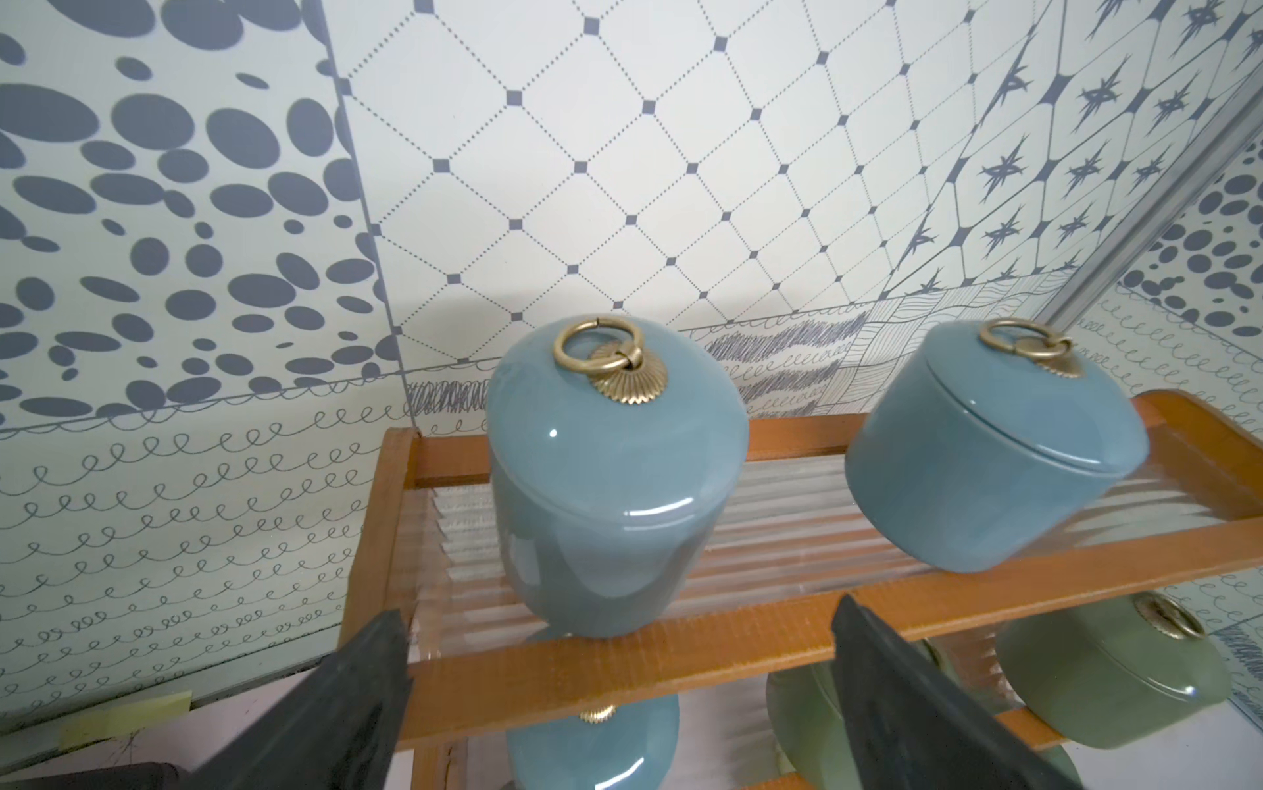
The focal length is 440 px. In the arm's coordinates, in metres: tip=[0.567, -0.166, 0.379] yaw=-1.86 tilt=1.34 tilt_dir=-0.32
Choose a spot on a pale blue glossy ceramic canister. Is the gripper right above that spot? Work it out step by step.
Pale blue glossy ceramic canister: at (1002, 432)
Where the gripper would land: (582, 773)
Offset right in the picture ≈ 0.128 m
Offset up in the picture ≈ 0.064 m
Picture right, in the arm's axes = (cos(yaw), sin(yaw)) = (cos(-1.86), sin(-1.86)) = (-0.285, -0.958)
Picture up, in the arm's axes = (-sin(yaw), cos(yaw)) = (0.958, -0.285)
Move = offset right · picture right + offset up · picture up = 0.128 · (-0.285, -0.958) + 0.064 · (0.958, -0.285) = (0.025, -0.141) m
Target = tip + move = (0.567, -0.166) + (0.025, -0.141) = (0.592, -0.307) m
Distance to move = √(0.025² + (-0.141)²) = 0.143 m
Lined up (within 0.02 m)? 0.143 ≥ 0.02, so no
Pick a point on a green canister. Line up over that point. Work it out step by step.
Green canister: at (1112, 667)
Where the gripper would land: (582, 773)
Offset right in the picture ≈ 0.291 m
Offset up in the picture ≈ 0.052 m
Picture right, in the arm's axes = (cos(yaw), sin(yaw)) = (cos(-1.86), sin(-1.86)) = (-0.285, -0.958)
Picture up, in the arm's axes = (-sin(yaw), cos(yaw)) = (0.958, -0.285)
Move = offset right · picture right + offset up · picture up = 0.291 · (-0.285, -0.958) + 0.052 · (0.958, -0.285) = (-0.033, -0.294) m
Target = tip + move = (0.567, -0.166) + (-0.033, -0.294) = (0.534, -0.460) m
Distance to move = √((-0.033)² + (-0.294)²) = 0.296 m
Lined up before moving (within 0.02 m)? 0.296 ≥ 0.02, so no
